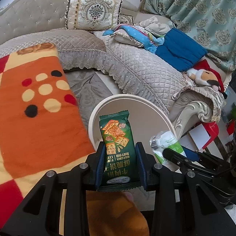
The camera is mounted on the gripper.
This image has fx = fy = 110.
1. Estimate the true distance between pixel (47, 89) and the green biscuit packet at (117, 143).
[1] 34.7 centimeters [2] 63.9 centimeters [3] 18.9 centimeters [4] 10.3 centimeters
3
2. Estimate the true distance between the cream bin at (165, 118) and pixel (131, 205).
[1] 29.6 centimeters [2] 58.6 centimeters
1
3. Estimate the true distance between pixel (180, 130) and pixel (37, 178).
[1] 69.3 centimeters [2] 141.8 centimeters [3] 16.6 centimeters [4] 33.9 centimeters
1
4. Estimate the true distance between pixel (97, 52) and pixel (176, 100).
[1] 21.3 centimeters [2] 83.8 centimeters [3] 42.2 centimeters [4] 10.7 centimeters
2
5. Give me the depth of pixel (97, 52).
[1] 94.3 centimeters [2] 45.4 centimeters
1
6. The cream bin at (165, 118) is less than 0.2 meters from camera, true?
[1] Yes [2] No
2
